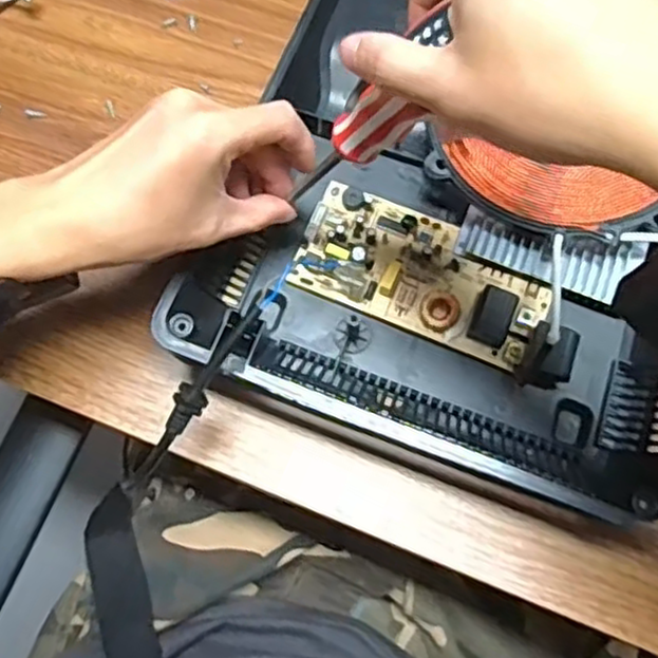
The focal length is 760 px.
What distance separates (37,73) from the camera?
1.662 ft

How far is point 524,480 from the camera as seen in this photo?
1.280ft

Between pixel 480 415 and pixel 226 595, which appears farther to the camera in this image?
pixel 226 595

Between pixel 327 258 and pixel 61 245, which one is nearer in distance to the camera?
pixel 61 245

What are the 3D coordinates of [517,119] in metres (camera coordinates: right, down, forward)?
(0.057, -0.064, 0.226)

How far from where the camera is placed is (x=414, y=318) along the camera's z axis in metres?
0.433

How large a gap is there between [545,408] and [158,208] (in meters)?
0.236

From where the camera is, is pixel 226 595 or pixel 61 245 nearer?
pixel 61 245

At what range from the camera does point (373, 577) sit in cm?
54.4

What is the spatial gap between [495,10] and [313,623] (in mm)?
420

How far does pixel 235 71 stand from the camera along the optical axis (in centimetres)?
50.7

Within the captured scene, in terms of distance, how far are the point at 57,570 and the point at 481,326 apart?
0.414 meters

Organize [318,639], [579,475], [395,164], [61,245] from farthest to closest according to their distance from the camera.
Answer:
[318,639] → [395,164] → [579,475] → [61,245]

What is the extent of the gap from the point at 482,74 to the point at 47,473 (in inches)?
16.65

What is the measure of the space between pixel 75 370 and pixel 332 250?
17.0 centimetres

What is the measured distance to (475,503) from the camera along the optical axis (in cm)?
43.4

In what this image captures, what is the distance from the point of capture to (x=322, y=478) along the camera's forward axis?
0.439m

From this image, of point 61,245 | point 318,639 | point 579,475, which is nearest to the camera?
point 61,245

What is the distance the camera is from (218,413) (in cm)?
45.2

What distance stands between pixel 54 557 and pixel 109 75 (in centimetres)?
38.6

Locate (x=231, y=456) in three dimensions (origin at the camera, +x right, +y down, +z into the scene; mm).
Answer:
(-55, 70, 438)

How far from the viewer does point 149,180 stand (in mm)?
341

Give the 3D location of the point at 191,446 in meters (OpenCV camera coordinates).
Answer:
(-0.080, 0.066, 0.450)
